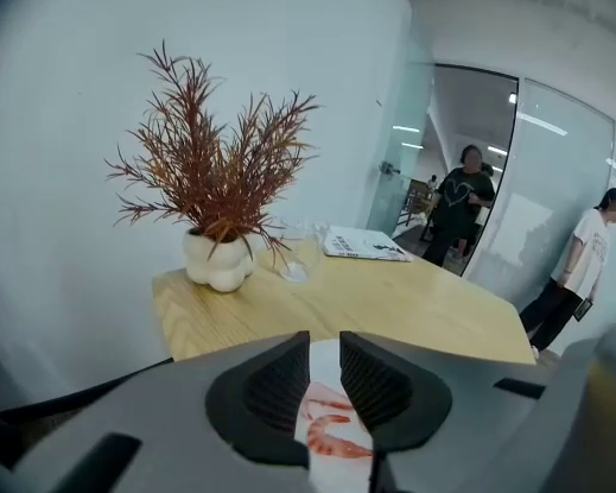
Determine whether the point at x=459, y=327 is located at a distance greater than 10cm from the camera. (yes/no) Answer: Yes.
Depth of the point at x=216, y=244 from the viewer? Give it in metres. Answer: About 0.211m.
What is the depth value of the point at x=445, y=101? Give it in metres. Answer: About 1.729m.
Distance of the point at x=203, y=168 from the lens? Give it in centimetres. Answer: About 16.4cm.
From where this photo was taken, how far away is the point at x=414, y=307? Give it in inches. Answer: About 11.3in.
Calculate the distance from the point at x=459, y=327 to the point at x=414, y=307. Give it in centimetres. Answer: About 9.6cm.
